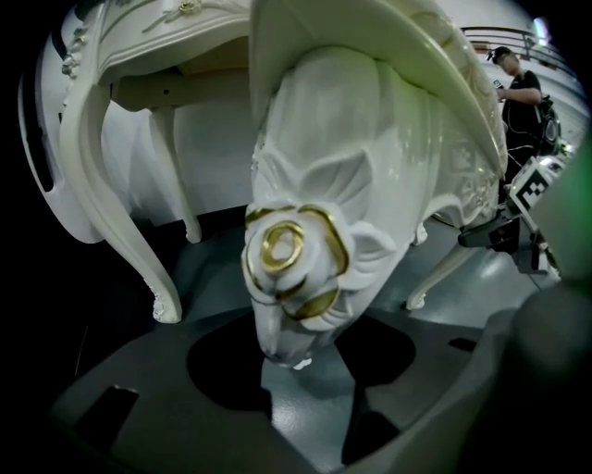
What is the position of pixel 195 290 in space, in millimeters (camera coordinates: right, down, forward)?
(-327, 173, 371)

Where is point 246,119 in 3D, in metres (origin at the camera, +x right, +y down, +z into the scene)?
(-0.162, -0.366, 0.349)

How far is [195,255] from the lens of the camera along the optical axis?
0.47 m

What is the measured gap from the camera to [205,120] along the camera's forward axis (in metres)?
0.31

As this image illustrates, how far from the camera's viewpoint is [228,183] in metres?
0.46

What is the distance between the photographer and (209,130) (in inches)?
12.99

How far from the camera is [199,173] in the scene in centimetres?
40.0

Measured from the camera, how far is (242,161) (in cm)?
43.0

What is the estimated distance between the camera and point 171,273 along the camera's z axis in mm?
403

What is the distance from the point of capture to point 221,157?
1.303 ft

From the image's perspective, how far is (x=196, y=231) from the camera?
46.4cm
